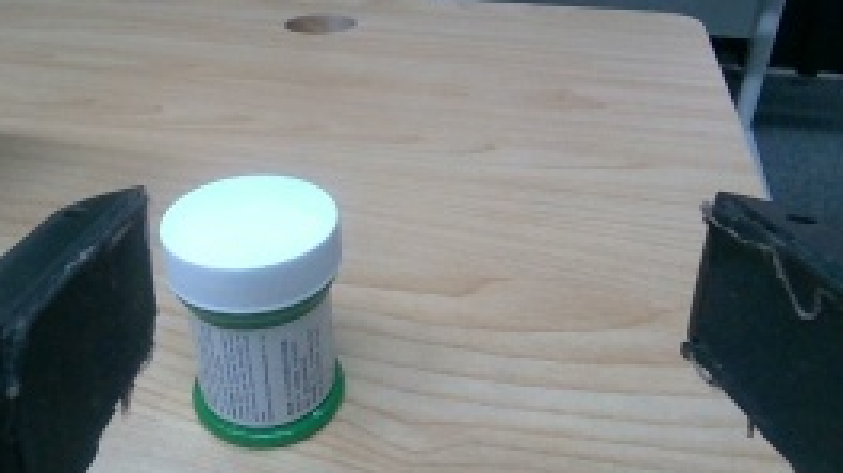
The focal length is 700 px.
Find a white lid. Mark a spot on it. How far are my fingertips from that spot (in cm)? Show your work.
Where the fingertips would meet: at (408, 238), depth ≈ 11.2 cm
White lid: at (247, 234), depth ≈ 15.3 cm
Ahead = object depth − fingertip depth = 15.3 − 11.2 = 4.1 cm
Right of the fingertips ≈ -3.2 cm
Down from the fingertips ≈ 0.2 cm
Total distance = √(ahead² + right² + down²) = √(4.1² + (-3.2)² + 0.2²) = 5.2 cm
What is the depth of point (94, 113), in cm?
35.4
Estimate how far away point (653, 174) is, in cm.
28.7
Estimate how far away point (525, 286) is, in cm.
22.3
